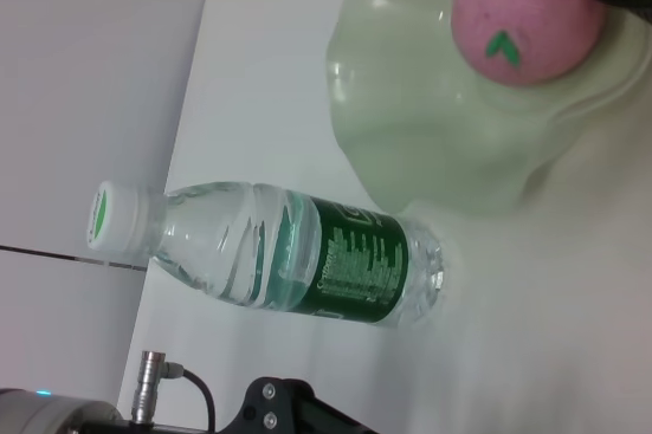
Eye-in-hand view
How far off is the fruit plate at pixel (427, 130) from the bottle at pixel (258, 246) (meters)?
That's roughly 0.119 m.
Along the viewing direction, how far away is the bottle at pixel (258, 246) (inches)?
It's 12.8 in away.
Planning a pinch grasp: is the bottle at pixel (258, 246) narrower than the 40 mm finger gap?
No.
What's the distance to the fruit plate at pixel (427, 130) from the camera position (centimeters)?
Roughly 38.3 cm.
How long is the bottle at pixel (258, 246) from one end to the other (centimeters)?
I'd guess 17.9 cm.
